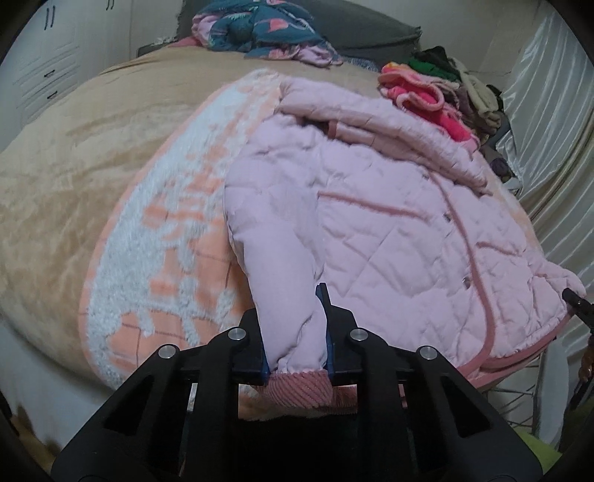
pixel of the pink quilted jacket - (390, 207)
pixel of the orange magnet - Orange magnet not visible.
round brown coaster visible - False.
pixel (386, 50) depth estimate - 1384mm.
